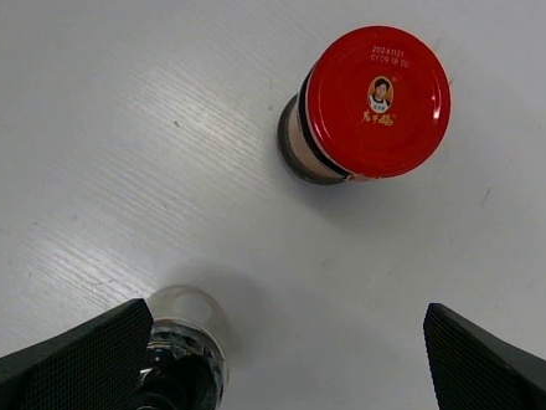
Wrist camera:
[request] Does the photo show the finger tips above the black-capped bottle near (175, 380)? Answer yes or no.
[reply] Yes.
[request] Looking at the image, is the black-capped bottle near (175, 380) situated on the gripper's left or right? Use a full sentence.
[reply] With the gripper as reference, the black-capped bottle near (175, 380) sits to the left.
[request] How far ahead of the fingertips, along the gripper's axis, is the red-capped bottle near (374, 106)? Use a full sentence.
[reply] Measured along the approach axis, the fingertips are short of the red-capped bottle near (374, 106) by 10 cm.
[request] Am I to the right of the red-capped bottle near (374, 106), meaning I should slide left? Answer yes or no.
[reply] no
